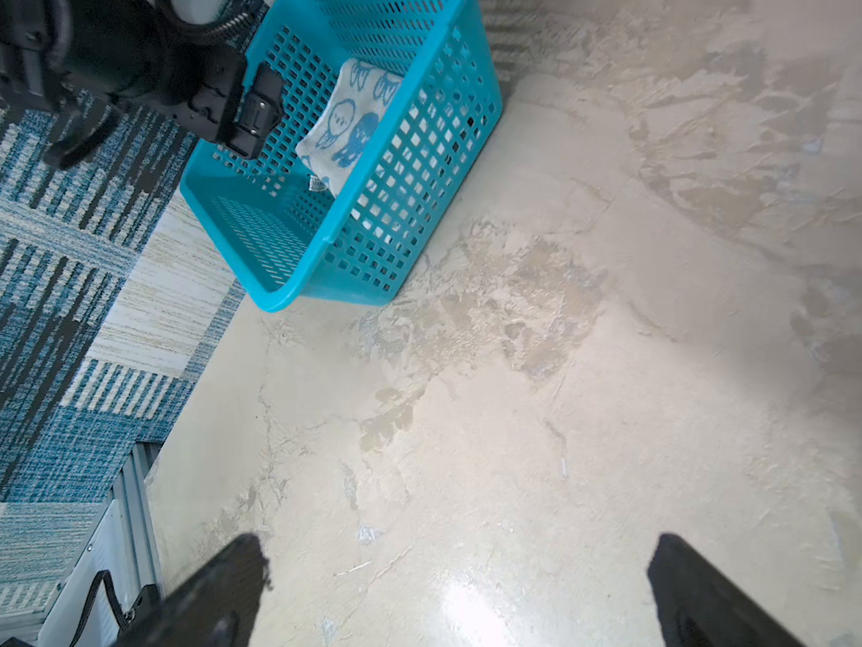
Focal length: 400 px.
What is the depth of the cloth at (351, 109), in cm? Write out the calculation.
Physical span ≈ 13.1 cm
Edge pixels: (315, 174), (376, 67)
Span in pixels = √((376 - 315)² + (174 - 67)²) = 123 px
Distance = focal length · physical span / span in pixels = 400 · 13.1 / 123 = 42.6 cm
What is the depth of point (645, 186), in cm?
25.3
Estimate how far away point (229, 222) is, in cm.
38.5
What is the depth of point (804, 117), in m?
0.214
